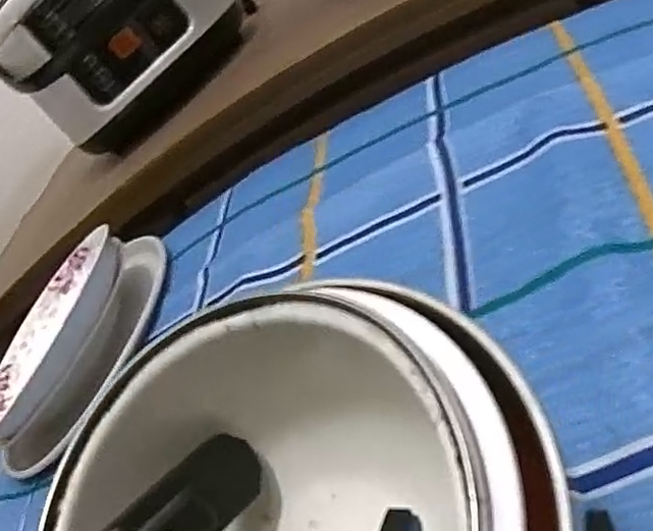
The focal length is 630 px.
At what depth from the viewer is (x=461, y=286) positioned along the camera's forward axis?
9.39 inches

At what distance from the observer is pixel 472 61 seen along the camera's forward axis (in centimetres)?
35.9

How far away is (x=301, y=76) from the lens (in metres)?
0.419

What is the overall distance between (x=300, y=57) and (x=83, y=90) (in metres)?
0.220

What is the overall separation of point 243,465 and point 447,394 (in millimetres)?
72

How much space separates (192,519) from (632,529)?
0.109 meters

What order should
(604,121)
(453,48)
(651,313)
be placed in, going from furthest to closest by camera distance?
(453,48) → (604,121) → (651,313)

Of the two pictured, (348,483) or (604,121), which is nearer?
(348,483)

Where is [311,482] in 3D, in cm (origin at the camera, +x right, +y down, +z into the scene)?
(-0.5, 5.2, 14.6)

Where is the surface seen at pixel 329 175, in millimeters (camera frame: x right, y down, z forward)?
(1, -52, 362)

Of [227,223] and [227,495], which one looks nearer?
[227,495]

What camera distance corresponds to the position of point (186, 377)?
5.76 inches

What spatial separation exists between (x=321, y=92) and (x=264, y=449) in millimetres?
323

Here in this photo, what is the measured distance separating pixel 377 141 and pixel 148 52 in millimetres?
267

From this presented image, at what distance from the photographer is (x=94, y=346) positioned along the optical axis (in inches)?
14.69

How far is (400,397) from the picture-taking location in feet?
0.403

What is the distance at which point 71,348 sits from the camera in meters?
0.357

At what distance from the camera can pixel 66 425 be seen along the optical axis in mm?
368

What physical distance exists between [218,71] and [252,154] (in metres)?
0.138

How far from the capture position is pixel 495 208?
255mm

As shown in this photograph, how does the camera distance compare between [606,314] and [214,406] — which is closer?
[214,406]

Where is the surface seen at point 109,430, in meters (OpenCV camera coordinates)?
(-0.055, 0.037, 0.144)

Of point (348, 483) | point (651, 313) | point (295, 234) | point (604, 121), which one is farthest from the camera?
point (295, 234)
